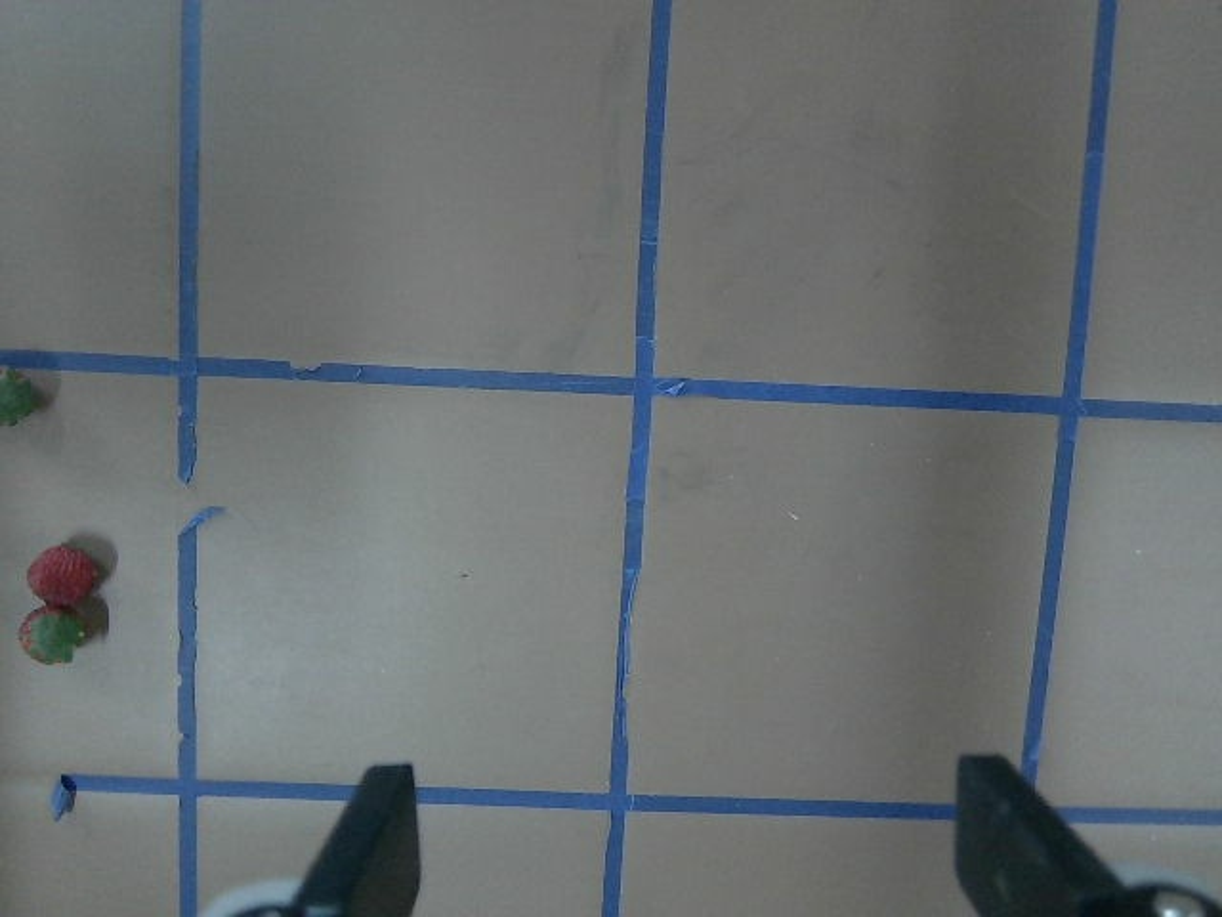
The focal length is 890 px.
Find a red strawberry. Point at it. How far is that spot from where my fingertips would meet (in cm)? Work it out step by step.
Where the fingertips would meet: pixel (680, 780), depth ~ 16.0 cm
Red strawberry: pixel (62, 574), depth ~ 46.3 cm
Forward = object depth - fingertip depth = 46.3 - 16.0 = 30.3 cm
Right of the fingertips ~ -30.1 cm
Down from the fingertips ~ 0.1 cm
Straight-line distance = sqrt(forward**2 + right**2 + down**2) = sqrt(30.3**2 + (-30.1)**2 + 0.1**2) = 42.7 cm
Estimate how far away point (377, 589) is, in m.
0.488
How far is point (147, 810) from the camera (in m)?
0.497
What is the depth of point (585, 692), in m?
0.497
